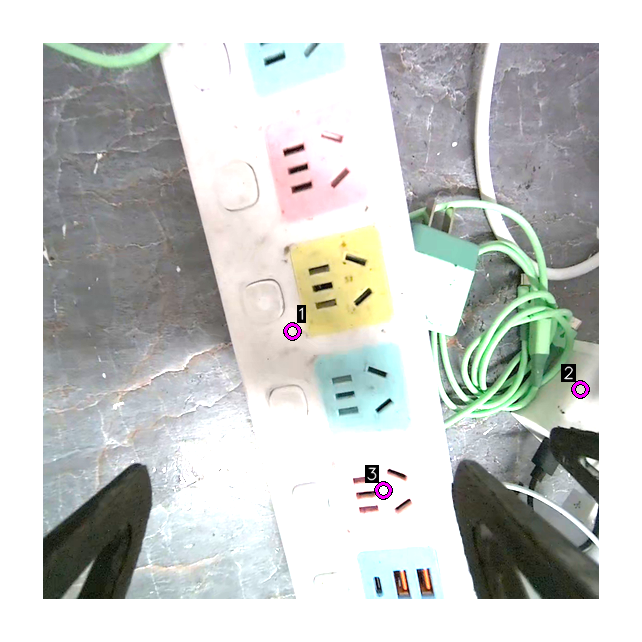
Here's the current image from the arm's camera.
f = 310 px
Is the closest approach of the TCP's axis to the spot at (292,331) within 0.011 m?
No
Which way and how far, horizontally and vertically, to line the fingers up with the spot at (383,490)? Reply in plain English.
Approximately 0.035 m right and 0.035 m down.
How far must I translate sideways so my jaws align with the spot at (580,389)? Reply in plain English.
Probably 0.156 m right.
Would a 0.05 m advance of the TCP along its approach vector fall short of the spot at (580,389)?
Yes
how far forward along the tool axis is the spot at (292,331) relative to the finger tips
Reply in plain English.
The spot at (292,331) is 0.047 m ahead.
